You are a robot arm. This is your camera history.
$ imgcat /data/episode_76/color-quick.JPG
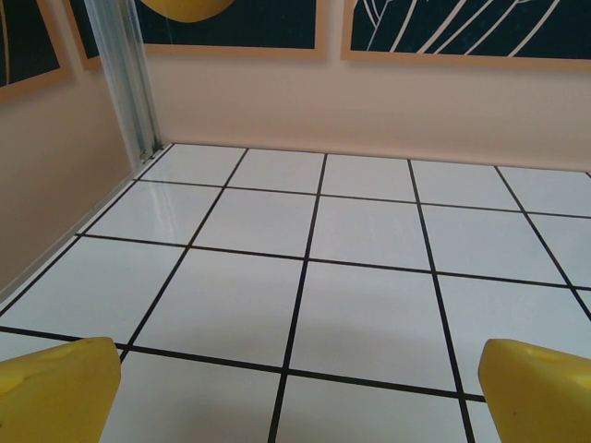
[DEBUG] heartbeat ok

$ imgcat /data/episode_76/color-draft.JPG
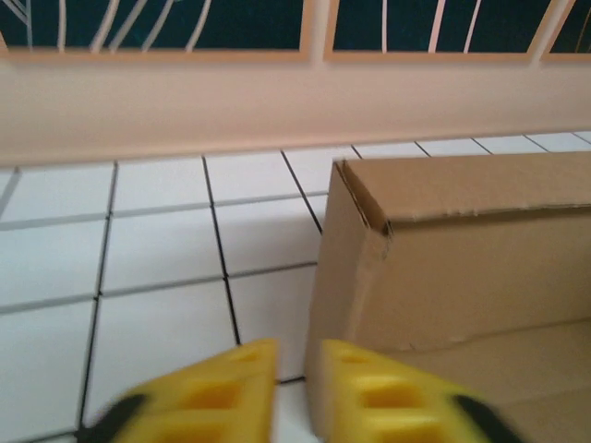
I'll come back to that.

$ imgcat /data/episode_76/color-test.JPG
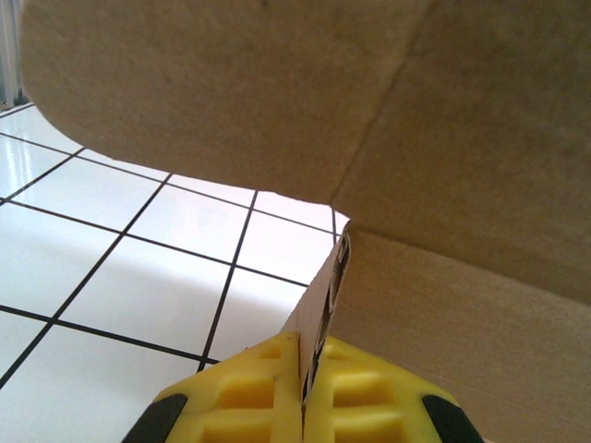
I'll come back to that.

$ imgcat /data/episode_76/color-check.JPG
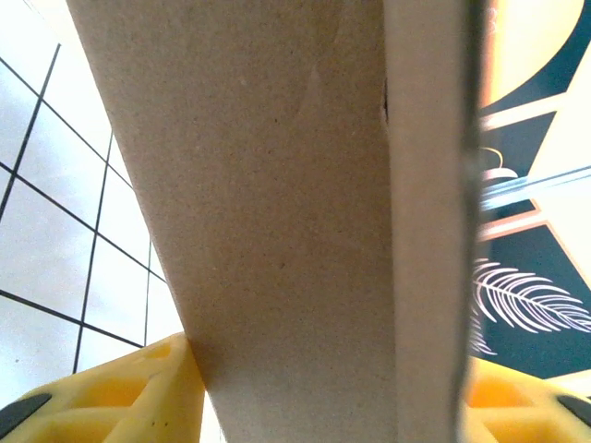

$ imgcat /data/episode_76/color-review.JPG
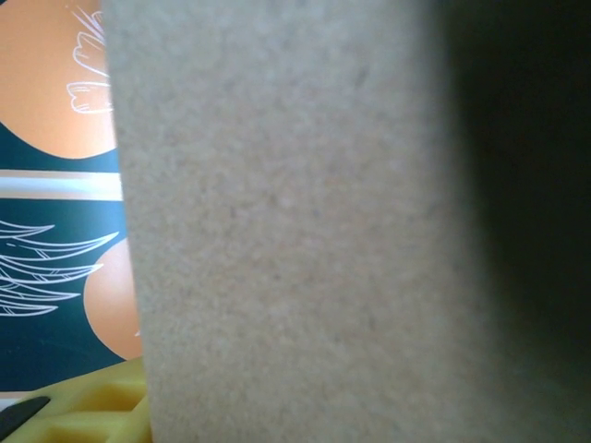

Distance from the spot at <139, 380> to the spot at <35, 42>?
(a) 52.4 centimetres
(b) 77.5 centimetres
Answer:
(a) 52.4 centimetres
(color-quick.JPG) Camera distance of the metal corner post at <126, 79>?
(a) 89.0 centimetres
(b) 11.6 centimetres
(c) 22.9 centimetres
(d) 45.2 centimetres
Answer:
(d) 45.2 centimetres
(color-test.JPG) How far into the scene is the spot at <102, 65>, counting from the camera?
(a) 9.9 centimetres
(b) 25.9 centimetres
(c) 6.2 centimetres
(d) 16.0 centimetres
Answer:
(c) 6.2 centimetres
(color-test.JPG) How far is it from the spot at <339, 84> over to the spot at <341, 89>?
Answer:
0.1 centimetres
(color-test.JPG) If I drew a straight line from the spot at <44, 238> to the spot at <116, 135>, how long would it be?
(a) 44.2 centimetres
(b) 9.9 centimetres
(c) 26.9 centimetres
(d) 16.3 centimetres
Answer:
(c) 26.9 centimetres
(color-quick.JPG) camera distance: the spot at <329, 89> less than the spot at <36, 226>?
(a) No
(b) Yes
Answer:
(a) No
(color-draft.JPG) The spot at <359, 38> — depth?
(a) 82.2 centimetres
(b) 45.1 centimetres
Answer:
(b) 45.1 centimetres
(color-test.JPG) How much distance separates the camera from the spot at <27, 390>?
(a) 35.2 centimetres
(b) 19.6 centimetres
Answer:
(b) 19.6 centimetres
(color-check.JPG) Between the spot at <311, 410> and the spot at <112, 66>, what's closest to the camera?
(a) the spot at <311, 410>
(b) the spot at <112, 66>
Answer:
(b) the spot at <112, 66>
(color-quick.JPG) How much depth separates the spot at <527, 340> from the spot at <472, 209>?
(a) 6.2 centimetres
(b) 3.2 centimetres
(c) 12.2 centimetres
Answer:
(c) 12.2 centimetres
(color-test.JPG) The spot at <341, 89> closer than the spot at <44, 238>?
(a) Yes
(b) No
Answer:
(a) Yes
